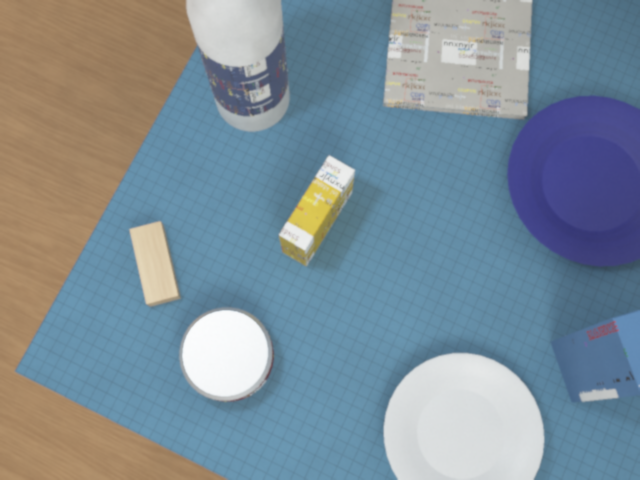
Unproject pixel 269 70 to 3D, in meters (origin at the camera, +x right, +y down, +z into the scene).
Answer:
(-0.044, -0.148, 0.701)

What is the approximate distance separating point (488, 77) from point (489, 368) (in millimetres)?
295

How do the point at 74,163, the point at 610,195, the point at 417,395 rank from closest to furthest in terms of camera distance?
the point at 417,395, the point at 610,195, the point at 74,163

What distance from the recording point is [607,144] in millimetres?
810

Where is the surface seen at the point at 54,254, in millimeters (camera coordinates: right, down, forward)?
(-494, 27, 1495)

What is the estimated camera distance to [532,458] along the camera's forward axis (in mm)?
726

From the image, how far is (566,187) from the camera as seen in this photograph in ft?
2.623

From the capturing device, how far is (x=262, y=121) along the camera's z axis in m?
0.797

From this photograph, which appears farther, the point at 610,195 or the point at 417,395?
the point at 610,195

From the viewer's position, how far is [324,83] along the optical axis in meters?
0.830

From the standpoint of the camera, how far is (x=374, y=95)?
82.7cm

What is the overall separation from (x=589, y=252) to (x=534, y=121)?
141 mm

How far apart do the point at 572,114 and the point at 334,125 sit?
0.240m

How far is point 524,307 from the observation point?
77.6 cm

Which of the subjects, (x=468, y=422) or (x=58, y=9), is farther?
(x=58, y=9)

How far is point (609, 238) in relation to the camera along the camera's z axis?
783 millimetres

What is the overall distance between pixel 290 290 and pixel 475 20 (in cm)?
34.1

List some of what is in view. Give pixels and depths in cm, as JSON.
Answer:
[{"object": "can", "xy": [226, 354], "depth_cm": 73.1}, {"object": "plate", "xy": [580, 179], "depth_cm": 80.2}]
